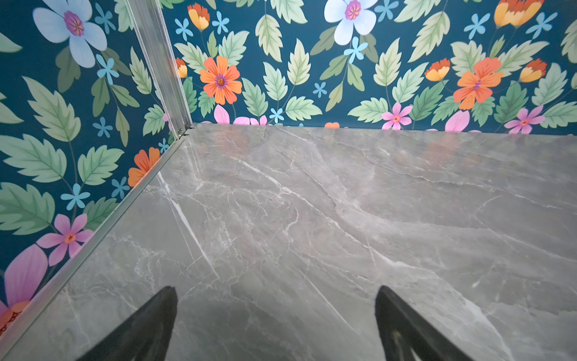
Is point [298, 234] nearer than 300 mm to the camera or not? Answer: yes
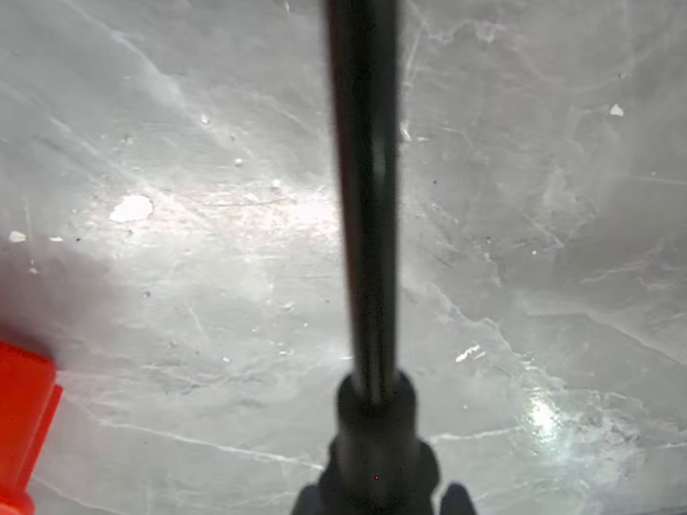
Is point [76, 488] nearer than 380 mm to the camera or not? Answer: yes
